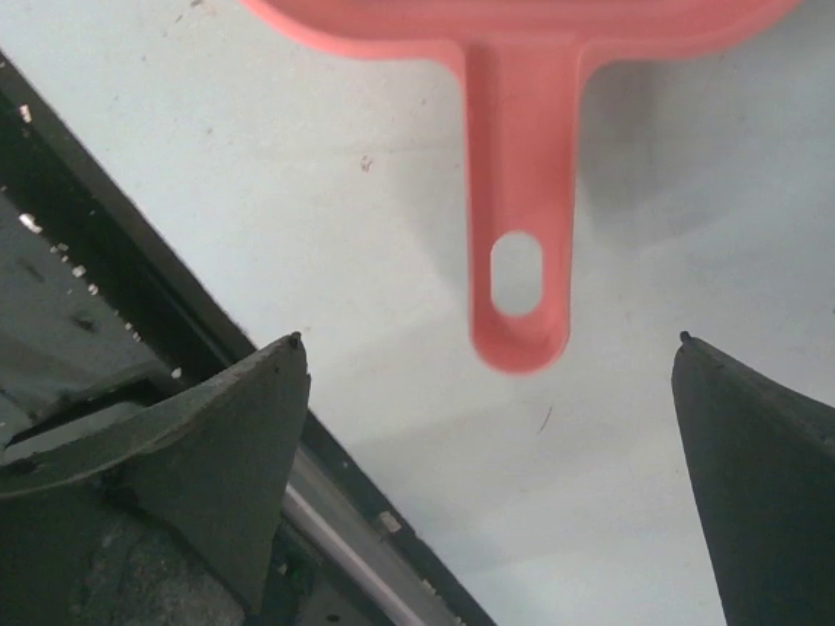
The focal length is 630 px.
tool tip to the pink dustpan along axis - 7.3 centimeters.
the pink dustpan sideways correction - Right by 0.9 centimeters.
